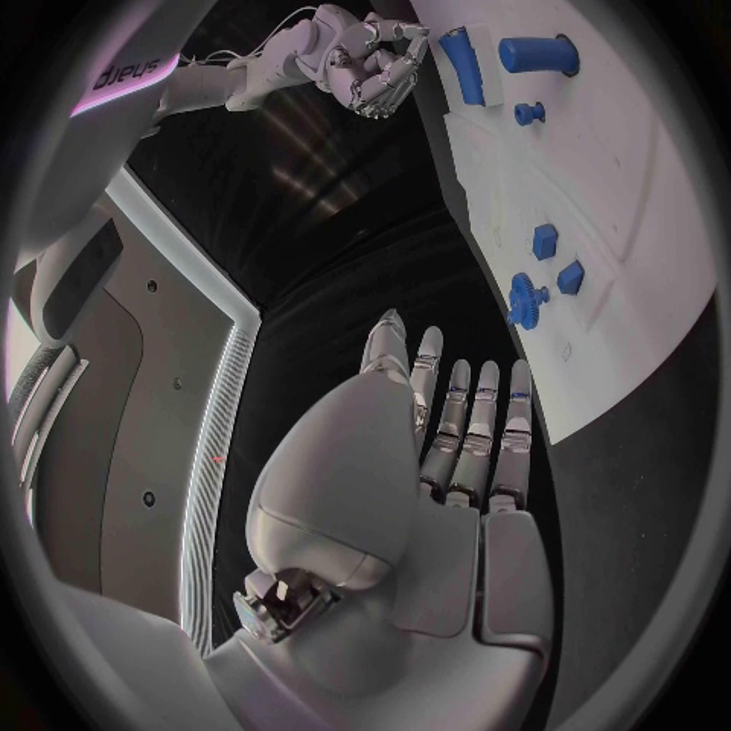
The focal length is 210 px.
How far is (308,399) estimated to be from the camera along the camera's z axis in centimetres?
98.4

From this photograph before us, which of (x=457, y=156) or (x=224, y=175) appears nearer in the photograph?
(x=457, y=156)

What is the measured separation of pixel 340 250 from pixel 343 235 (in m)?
0.097

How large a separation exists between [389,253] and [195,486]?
1.709 meters

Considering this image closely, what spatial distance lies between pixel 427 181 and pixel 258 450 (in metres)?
1.484

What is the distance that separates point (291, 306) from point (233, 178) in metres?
0.763

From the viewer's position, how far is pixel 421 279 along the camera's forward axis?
0.841m

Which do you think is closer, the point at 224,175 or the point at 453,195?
the point at 453,195

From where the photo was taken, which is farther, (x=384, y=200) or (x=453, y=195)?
(x=384, y=200)

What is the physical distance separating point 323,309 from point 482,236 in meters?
0.944

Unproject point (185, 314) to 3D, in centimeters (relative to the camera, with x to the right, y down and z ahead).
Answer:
(-127.4, -28.8, 110.1)

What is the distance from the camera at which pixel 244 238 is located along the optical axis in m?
1.137

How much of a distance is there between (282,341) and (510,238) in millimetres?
1303

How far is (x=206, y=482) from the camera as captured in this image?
109.6cm

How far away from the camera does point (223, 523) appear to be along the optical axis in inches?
43.81

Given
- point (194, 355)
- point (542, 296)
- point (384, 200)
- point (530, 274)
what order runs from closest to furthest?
point (542, 296)
point (530, 274)
point (384, 200)
point (194, 355)

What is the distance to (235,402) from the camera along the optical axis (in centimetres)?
135.9

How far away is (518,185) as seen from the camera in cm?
14.0

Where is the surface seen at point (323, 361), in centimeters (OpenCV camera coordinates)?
(-21.1, -1.6, 100.8)

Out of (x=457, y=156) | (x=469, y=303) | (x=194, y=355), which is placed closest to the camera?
(x=457, y=156)

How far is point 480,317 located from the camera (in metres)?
0.658

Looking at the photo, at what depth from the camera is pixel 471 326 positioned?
0.668 metres

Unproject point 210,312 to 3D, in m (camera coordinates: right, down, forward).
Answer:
(-1.169, -0.318, 1.275)
